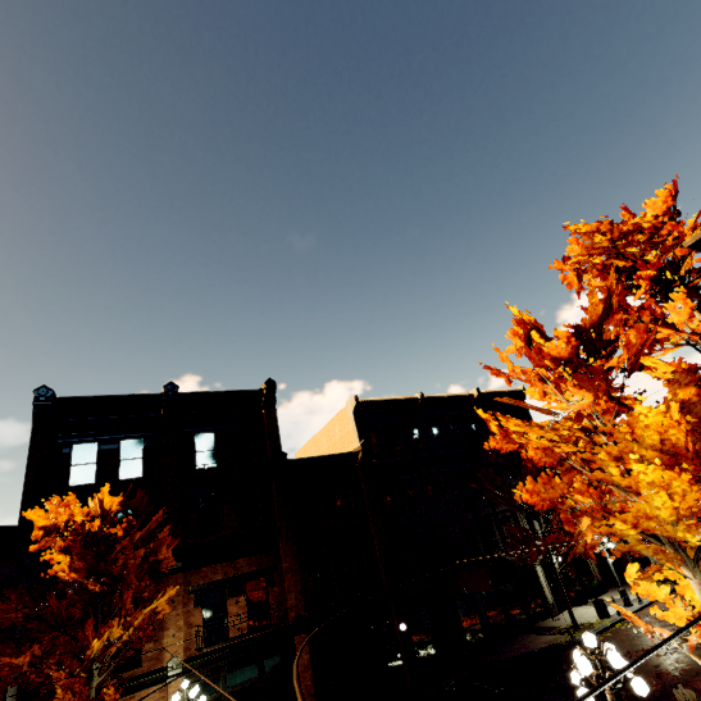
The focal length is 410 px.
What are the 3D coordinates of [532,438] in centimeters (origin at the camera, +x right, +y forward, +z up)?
(421, 932, -202)

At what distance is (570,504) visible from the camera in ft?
27.0

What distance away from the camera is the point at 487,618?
22967 millimetres

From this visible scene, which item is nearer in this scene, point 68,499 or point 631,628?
point 68,499

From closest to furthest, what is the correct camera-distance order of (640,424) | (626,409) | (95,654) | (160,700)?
(640,424) → (626,409) → (95,654) → (160,700)

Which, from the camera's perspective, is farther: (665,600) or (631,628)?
(631,628)

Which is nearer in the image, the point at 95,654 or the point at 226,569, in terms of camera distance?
the point at 95,654

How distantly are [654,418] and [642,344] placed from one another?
52.9 inches

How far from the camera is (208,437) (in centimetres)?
2134

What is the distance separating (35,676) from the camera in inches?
510

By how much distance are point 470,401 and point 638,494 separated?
22.7 m

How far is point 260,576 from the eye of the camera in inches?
751

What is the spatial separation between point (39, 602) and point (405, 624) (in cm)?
1518

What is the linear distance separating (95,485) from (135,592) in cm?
651

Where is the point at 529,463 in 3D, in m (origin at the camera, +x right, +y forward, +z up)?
(4.31, 9.72, -2.68)

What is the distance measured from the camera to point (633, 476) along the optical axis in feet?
23.4

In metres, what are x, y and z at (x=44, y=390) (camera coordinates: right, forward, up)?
(-13.22, 18.50, -1.68)

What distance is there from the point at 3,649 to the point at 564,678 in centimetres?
1953

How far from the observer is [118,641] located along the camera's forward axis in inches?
497

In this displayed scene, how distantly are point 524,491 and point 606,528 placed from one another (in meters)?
1.60

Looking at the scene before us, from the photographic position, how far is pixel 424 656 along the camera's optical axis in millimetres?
20812

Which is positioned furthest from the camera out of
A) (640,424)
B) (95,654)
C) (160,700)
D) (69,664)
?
(160,700)

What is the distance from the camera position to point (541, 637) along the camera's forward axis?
2142 cm
